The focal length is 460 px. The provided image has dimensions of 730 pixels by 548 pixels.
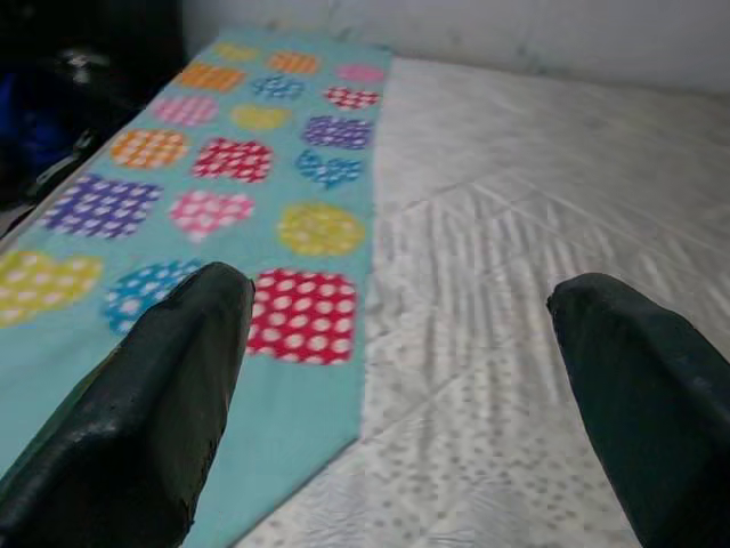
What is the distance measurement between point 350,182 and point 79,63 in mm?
774

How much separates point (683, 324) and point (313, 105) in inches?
40.54

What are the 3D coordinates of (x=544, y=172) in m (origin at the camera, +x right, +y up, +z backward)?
(0.349, 0.189, -0.914)

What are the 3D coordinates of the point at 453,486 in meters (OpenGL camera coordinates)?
(0.083, -0.209, -0.446)

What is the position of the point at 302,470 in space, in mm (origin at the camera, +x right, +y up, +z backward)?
(-61, -190, -439)

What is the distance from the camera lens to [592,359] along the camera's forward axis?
0.287 ft

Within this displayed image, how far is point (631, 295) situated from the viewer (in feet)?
0.283

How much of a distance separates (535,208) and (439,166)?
19.6 centimetres

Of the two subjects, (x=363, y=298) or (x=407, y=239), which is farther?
(x=407, y=239)

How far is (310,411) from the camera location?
48.5cm

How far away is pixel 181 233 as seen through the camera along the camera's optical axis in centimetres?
66.7

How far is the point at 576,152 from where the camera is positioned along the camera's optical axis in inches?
39.18

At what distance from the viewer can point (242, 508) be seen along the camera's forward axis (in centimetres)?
40.8

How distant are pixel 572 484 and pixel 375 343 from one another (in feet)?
0.821

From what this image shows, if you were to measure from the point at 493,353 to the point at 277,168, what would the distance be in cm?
48.9

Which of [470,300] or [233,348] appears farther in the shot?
[470,300]

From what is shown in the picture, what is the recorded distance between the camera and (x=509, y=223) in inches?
30.37

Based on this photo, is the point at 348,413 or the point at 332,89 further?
the point at 332,89

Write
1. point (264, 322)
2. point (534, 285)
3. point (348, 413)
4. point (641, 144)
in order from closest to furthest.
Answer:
point (348, 413)
point (264, 322)
point (534, 285)
point (641, 144)

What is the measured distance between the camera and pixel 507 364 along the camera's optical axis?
0.557m

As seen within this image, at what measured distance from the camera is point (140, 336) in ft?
0.224

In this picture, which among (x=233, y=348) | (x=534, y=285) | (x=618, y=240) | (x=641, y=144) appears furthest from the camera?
(x=641, y=144)

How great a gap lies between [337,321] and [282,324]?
0.067 metres
